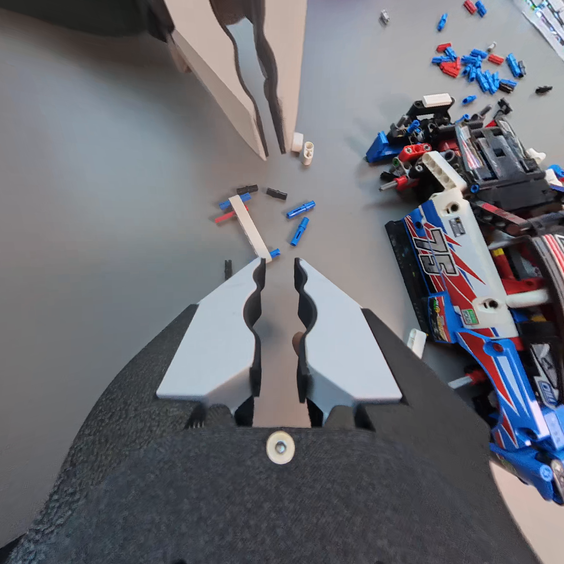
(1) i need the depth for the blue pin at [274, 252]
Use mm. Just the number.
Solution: 171
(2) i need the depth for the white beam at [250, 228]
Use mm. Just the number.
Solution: 171
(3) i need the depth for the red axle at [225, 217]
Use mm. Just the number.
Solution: 172
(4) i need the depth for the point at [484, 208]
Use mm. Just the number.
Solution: 143
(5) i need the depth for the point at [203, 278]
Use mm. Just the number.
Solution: 166
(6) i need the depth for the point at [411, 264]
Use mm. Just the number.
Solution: 186
